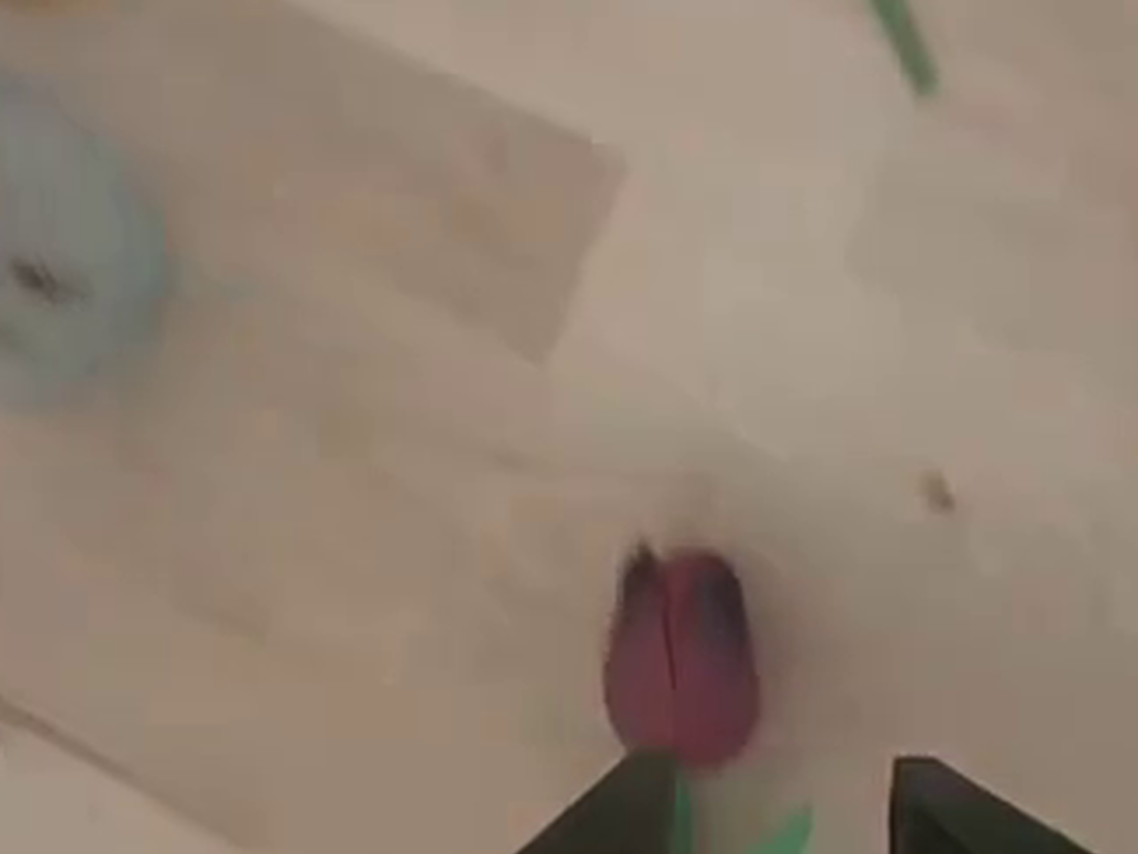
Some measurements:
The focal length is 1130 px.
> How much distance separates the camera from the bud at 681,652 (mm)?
It's about 225 mm away.
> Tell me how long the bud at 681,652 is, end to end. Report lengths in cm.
Probably 4.8 cm.
